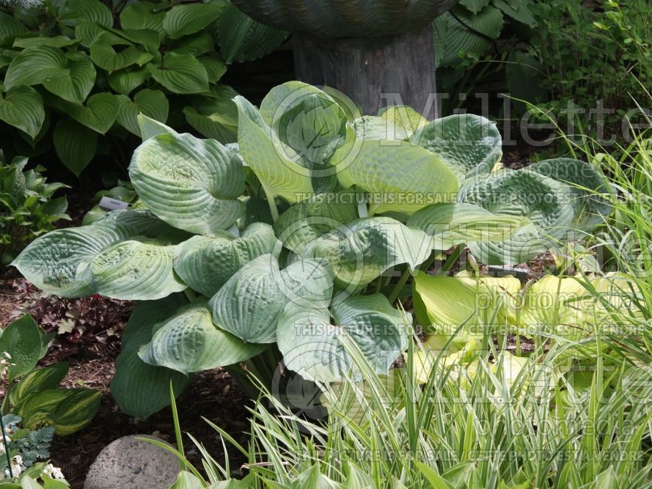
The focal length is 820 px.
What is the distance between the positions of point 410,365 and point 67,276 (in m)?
1.05

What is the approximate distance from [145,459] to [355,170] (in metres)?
0.93

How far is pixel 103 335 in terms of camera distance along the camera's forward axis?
9.39 ft

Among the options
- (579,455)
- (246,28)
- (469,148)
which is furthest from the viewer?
(246,28)

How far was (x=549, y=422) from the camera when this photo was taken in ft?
5.76

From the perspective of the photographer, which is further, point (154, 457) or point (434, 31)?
point (434, 31)

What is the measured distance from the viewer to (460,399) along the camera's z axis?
1.78 m

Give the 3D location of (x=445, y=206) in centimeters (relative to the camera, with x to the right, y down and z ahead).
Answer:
(33, -11, 226)

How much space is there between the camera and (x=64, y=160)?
12.6 feet

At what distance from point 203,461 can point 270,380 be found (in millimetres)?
567

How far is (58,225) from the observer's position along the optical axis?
12.2 ft

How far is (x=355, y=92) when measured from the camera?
3352 mm

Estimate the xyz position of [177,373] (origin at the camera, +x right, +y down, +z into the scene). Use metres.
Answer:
(-0.41, 0.35, 2.24)

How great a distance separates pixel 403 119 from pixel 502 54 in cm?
168

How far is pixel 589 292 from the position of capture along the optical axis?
7.14 feet

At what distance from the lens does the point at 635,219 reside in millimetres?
2133

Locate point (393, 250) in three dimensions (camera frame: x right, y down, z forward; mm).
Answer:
(170, 15, 2057)

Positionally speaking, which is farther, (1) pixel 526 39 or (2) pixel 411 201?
(1) pixel 526 39

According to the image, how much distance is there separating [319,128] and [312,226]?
10.9 inches

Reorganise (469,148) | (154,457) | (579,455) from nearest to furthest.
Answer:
(579,455) → (154,457) → (469,148)

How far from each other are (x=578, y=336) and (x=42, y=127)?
2743 mm

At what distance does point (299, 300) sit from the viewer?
83.1 inches
